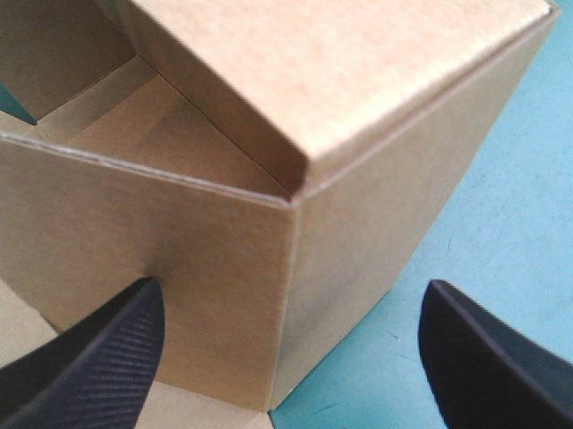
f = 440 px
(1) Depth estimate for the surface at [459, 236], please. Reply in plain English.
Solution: In camera coordinates, the surface at [459, 236] has a depth of 278 millimetres.
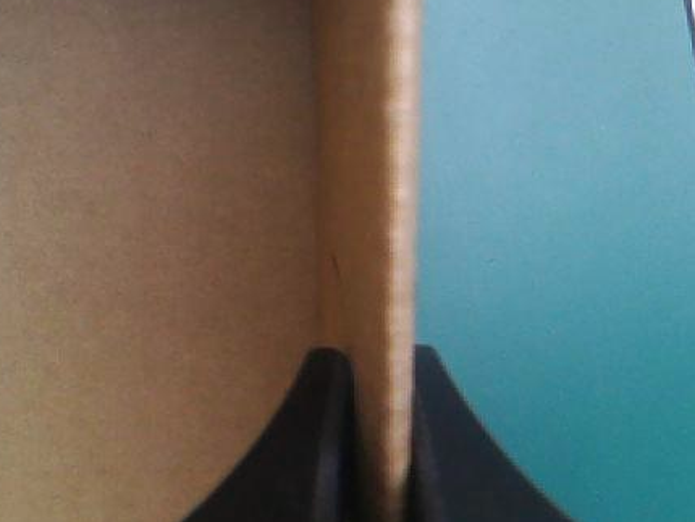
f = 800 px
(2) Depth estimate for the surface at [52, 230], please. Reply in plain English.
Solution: In camera coordinates, the surface at [52, 230] has a depth of 168 millimetres.
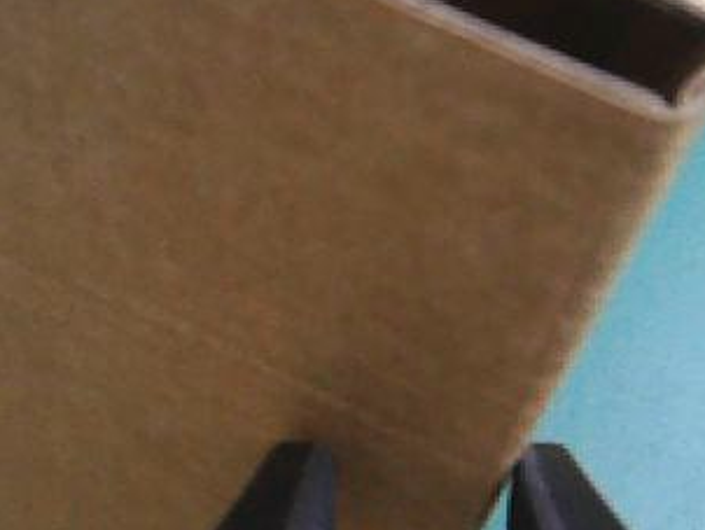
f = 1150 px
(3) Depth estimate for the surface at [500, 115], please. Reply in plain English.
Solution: In camera coordinates, the surface at [500, 115] has a depth of 79 millimetres.
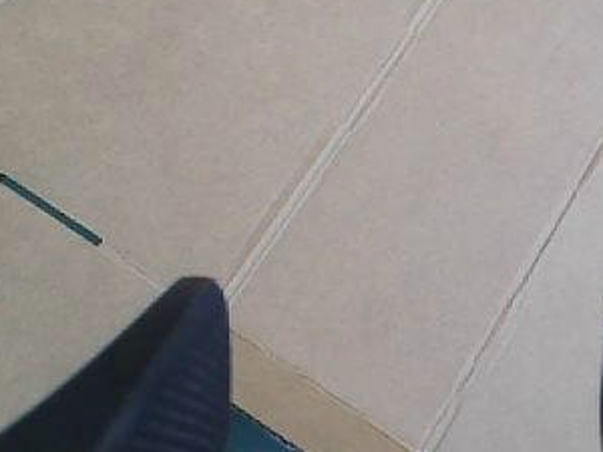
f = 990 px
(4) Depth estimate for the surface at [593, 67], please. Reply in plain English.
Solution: In camera coordinates, the surface at [593, 67] has a depth of 416 millimetres.
